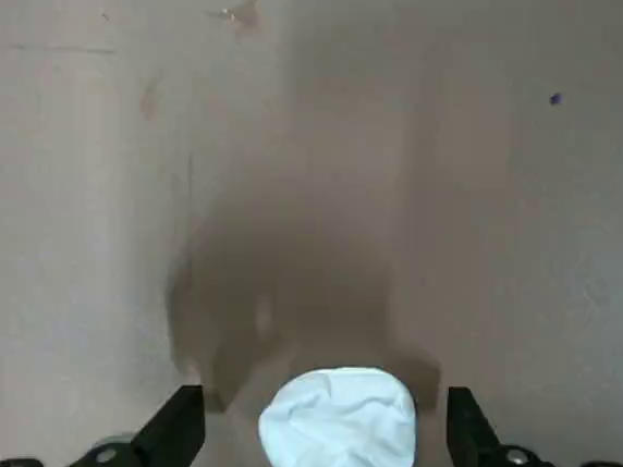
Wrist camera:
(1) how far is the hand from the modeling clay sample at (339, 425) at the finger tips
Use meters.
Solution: 0.022 meters
